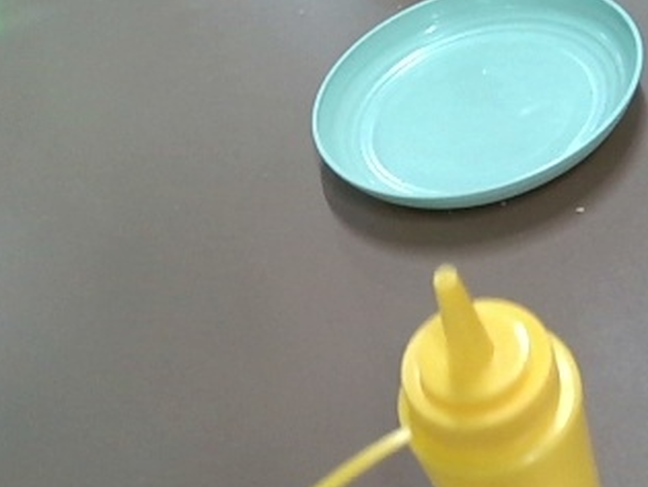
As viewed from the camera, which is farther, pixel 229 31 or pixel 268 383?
pixel 229 31

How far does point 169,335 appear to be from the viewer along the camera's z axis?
17.85 inches

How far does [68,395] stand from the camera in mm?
451

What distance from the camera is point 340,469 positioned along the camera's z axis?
0.34 meters

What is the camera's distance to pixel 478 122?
47.4cm

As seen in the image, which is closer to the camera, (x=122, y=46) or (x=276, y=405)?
(x=276, y=405)

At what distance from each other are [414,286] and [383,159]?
0.10 m

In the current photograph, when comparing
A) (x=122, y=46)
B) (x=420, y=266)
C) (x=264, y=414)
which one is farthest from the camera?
(x=122, y=46)

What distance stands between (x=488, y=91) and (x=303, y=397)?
0.23 metres

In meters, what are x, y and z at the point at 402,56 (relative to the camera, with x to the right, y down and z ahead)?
(0.053, -0.122, 0.538)

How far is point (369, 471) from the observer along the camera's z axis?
1.138ft

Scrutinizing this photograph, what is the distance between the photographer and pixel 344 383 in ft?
1.26

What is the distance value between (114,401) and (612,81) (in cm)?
32.6

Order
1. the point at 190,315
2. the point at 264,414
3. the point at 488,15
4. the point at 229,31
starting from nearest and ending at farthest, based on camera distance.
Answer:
the point at 264,414 → the point at 190,315 → the point at 488,15 → the point at 229,31

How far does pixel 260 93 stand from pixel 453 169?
0.628 feet

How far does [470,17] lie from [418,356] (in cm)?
39.5

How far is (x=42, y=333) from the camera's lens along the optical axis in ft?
1.62

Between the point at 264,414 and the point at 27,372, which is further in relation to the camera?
the point at 27,372

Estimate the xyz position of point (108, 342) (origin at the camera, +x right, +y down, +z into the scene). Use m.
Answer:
(-0.119, 0.057, 0.468)

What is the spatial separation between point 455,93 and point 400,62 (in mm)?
54

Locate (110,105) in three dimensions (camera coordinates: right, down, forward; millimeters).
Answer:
(-158, -102, 650)

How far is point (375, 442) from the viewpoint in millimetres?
355

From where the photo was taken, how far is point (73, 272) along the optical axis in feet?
1.72
